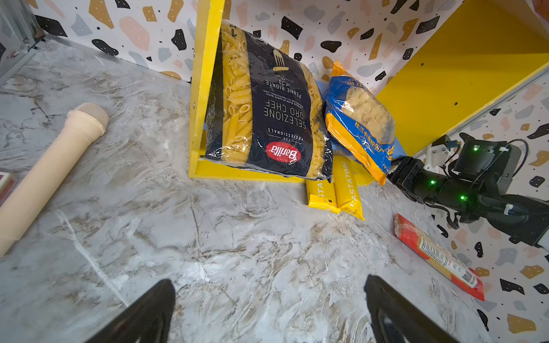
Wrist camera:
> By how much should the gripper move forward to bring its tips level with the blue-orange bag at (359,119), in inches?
11.0 inches forward.
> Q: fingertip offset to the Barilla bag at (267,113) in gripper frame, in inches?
Approximately 0.0 inches left, 1.8 inches up and 8.4 inches forward.
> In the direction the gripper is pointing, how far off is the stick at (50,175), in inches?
Looks like 7.4 inches.
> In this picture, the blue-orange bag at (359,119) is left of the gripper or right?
Right, that's it.
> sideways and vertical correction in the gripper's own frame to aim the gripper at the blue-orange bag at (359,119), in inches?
In the gripper's frame, pointing the fingers straight at the blue-orange bag at (359,119) calls for a shift of 6.2 inches right and 1.1 inches up.
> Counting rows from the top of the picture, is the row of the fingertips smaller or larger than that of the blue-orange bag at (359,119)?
The row number is larger for the fingertips.
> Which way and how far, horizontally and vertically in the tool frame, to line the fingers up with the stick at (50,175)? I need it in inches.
The in-plane displacement from the gripper axis to the stick at (50,175) amounts to 12.1 inches left and 1.0 inches down.
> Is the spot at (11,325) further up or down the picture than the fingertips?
The spot at (11,325) is further down in the picture.
